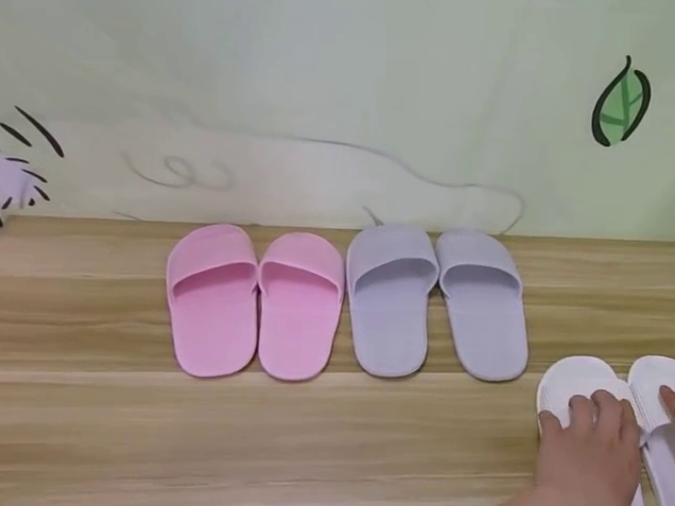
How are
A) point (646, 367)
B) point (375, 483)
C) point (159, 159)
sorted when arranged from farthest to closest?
point (159, 159)
point (646, 367)
point (375, 483)

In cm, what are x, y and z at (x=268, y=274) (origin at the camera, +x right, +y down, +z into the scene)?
(-7.7, 2.8, 65.5)

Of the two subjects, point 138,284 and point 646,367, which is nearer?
point 646,367

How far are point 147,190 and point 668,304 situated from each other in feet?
2.152

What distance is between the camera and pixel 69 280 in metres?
0.678

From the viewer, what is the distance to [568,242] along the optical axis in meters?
0.722

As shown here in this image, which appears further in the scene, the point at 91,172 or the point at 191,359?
the point at 91,172

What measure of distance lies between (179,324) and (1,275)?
0.725 ft

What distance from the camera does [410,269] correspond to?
2.129 ft

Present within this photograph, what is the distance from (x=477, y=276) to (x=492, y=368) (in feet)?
0.425

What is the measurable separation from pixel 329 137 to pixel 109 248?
1.028 ft

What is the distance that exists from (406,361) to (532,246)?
0.887 ft

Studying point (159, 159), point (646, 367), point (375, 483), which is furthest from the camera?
point (159, 159)

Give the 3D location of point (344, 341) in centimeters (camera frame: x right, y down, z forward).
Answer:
(0.9, 10.8, 60.5)

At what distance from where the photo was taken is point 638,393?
0.515m

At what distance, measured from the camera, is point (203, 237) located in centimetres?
70.3

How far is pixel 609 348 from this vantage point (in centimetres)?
59.0

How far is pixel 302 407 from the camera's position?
55.1 cm

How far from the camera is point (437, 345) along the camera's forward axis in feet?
1.959

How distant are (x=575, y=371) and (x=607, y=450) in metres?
0.160

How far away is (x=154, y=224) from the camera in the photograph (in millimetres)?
759

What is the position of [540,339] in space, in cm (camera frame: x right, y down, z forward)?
(23.4, 11.1, 60.4)
